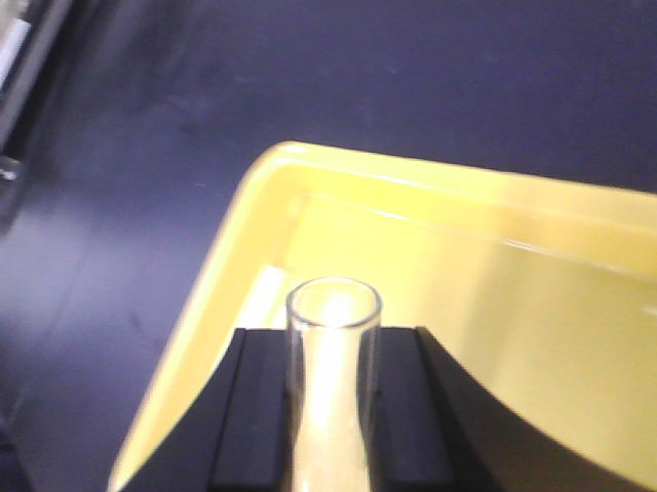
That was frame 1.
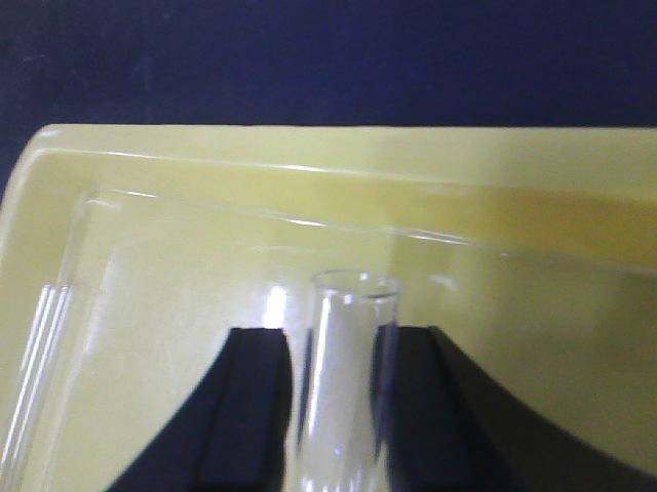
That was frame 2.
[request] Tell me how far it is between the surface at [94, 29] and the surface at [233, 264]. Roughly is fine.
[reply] about 21 centimeters
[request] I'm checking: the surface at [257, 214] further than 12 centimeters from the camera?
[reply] yep
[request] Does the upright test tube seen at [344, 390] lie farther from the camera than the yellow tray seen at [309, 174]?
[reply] nope
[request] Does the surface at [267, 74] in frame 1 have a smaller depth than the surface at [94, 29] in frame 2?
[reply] nope
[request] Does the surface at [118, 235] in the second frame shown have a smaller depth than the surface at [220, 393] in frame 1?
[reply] nope
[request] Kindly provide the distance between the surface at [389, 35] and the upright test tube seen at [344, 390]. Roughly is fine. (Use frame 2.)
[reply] about 12 centimeters
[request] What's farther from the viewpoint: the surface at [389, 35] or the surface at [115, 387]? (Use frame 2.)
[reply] the surface at [115, 387]
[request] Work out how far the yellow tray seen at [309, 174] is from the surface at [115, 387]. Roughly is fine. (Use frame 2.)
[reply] about 16 centimeters
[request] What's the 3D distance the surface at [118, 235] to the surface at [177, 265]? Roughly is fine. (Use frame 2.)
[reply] about 5 centimeters
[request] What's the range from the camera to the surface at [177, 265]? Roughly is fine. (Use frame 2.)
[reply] about 22 centimeters
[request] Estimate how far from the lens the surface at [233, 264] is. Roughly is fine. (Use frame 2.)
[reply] about 20 centimeters
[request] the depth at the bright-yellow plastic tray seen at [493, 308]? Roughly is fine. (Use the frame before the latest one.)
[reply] about 23 centimeters
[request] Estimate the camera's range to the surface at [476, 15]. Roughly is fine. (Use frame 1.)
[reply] about 29 centimeters
